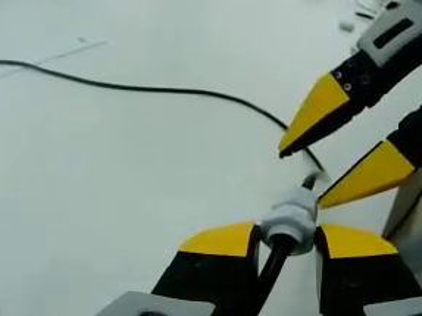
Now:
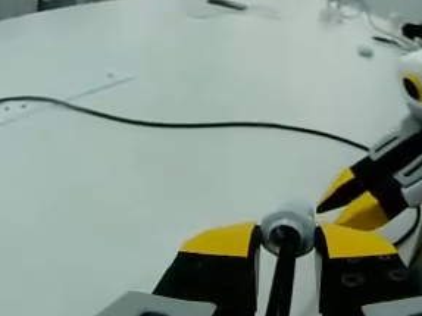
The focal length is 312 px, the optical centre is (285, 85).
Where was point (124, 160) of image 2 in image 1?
[87, 122]
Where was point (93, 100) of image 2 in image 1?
[63, 63]
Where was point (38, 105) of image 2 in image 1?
[9, 68]
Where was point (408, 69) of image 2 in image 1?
moved
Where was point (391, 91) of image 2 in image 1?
hidden
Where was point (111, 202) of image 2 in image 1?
[70, 163]
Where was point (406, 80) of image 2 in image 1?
moved
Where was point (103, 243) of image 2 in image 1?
[58, 205]
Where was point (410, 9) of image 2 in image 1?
out of view
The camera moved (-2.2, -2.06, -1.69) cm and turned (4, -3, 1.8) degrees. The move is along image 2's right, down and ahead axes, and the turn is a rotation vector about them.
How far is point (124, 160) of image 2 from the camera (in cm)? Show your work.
Match in image 1: (87, 122)
Lens distortion: too large to triangulate
Estimated depth ~ 37.7 cm
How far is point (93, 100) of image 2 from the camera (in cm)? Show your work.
Match in image 1: (63, 63)
Lens distortion: too large to triangulate
Estimated depth ~ 47.6 cm
